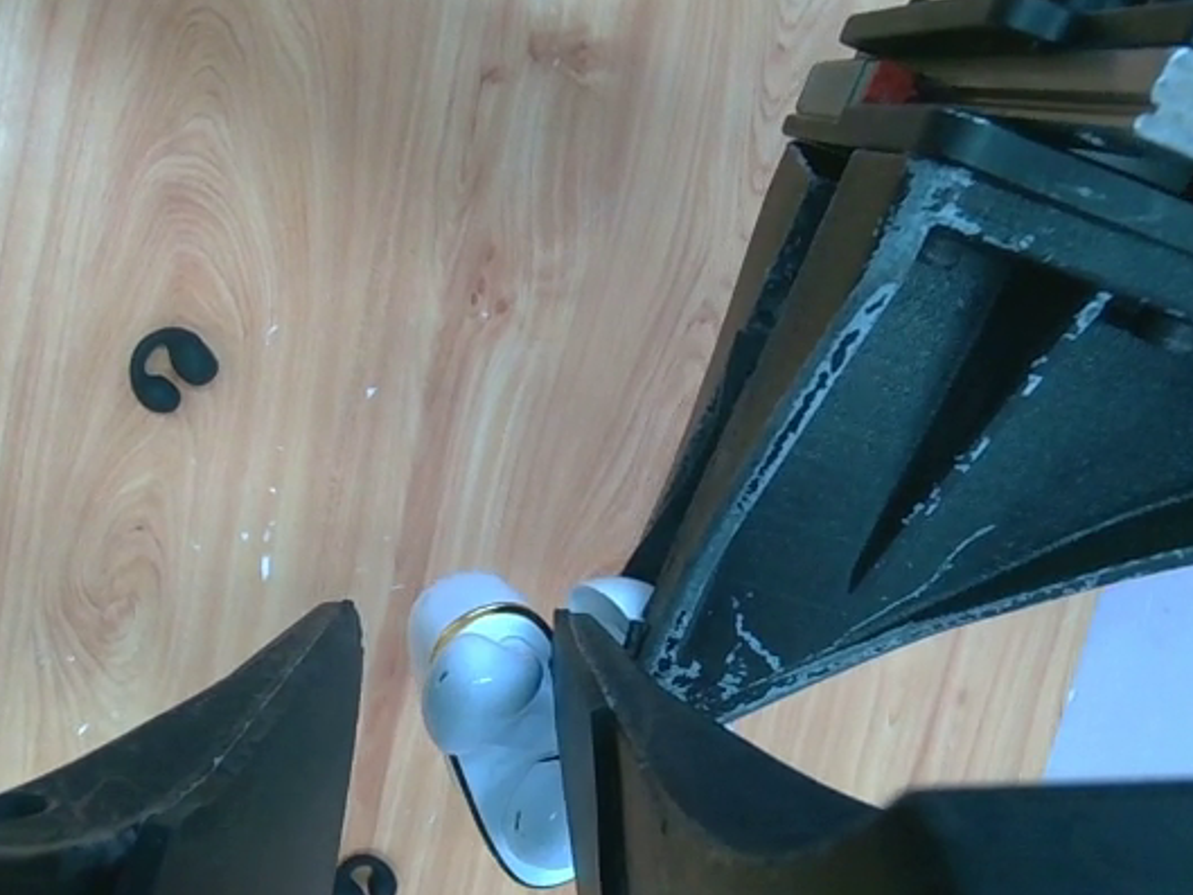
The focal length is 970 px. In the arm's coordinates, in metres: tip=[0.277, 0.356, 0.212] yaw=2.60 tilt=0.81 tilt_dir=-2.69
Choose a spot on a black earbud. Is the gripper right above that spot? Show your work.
Black earbud: pixel (195, 361)
Where the gripper would land: (461, 632)
Gap right in the image ≈ 0.003 m
Gap up in the image ≈ 0.031 m
Image right, in the arm's axes = (cos(yaw), sin(yaw)) = (cos(2.60), sin(2.60)) = (-0.857, 0.516)
Image up, in the arm's axes = (-sin(yaw), cos(yaw)) = (-0.516, -0.857)
Move = gap right × image right + gap up × image up = 0.003 × (-0.857, 0.516) + 0.031 × (-0.516, -0.857) = (-0.019, -0.025) m
Goal = tip + move = (0.277, 0.356) + (-0.019, -0.025) = (0.258, 0.331) m
Length of the move = √((-0.019)² + (-0.025)²) = 0.031 m
Lined up (within 0.02 m)? 0.031 ≥ 0.02, so no
